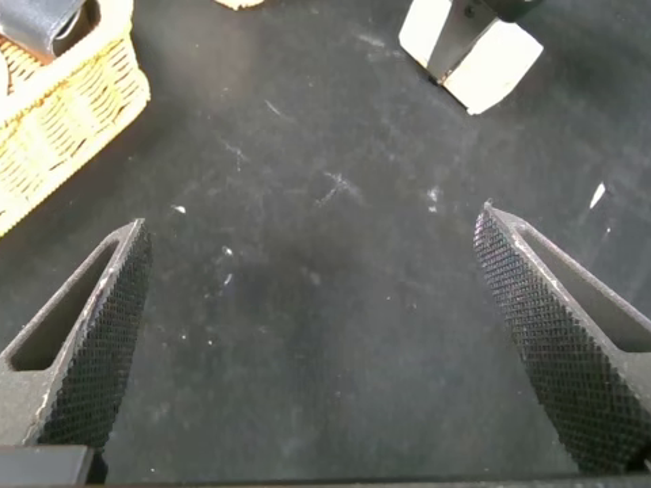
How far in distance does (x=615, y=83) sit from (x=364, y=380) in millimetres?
293

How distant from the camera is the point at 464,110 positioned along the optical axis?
0.309 meters

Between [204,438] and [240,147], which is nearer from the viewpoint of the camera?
[204,438]

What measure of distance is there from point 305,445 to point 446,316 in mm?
102

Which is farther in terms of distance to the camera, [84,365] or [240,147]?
[240,147]

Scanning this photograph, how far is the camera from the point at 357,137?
285 millimetres

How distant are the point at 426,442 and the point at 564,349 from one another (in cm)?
15.2

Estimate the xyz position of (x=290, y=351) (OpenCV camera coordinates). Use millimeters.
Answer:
(-18, 56, 226)

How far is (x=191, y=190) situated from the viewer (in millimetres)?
251

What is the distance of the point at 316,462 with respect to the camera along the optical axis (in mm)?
208

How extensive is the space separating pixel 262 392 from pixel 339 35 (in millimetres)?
250

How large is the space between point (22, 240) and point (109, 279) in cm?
17.8

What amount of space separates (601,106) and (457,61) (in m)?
0.119

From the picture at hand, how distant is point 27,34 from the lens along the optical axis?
19.6 centimetres

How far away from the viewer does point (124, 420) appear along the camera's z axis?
200 mm

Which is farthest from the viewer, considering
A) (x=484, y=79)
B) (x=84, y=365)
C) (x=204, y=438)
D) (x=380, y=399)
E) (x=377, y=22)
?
(x=377, y=22)

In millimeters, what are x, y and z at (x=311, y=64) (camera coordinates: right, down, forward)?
(-10, -125, 303)

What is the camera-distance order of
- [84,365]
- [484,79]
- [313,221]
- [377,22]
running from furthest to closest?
[377,22] → [484,79] → [313,221] → [84,365]

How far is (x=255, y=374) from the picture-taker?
21.8 centimetres

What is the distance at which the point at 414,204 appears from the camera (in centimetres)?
27.3

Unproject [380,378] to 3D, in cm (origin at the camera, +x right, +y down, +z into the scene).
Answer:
(2.7, 6.9, 22.8)

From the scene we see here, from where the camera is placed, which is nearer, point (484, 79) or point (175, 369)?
point (175, 369)

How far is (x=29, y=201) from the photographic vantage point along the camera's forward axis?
0.738 feet
